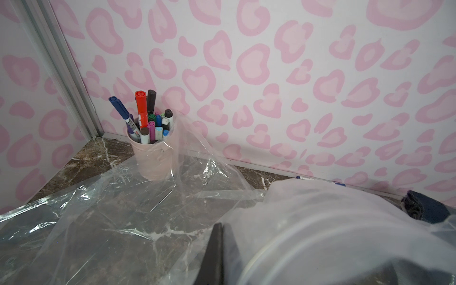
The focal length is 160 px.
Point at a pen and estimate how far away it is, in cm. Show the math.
Position in the image: (141, 103)
Edges: (140, 90), (143, 127)
Size in the image = √((143 - 140)² + (127 - 90)²) = 37 px
Actual size ≈ 6.4 cm
Depth = focal length × actual size / size in the image = 160 × 6.4 / 37 = 27.7 cm
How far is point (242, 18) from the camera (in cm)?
27.6
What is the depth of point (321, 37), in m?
0.28
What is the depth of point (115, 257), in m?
0.27
